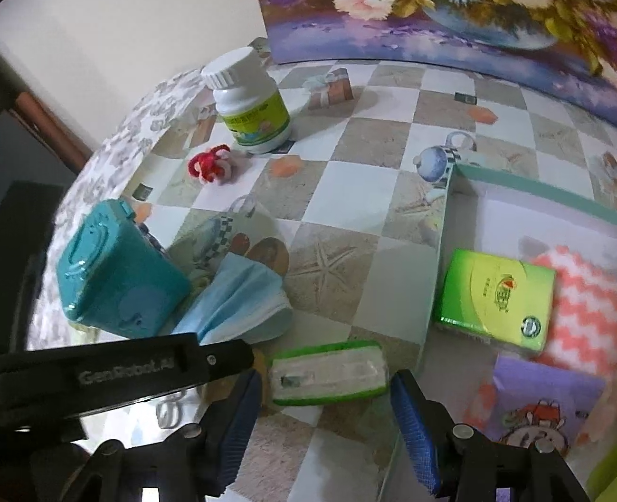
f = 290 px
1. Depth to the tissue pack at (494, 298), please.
5.0 in
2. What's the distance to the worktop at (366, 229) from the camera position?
8.2 in
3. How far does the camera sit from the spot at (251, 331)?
6.5 in
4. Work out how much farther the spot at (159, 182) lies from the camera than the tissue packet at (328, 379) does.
8.1 in
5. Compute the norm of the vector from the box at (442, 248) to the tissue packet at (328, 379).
3.9 in
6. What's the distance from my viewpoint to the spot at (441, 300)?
5.7 in
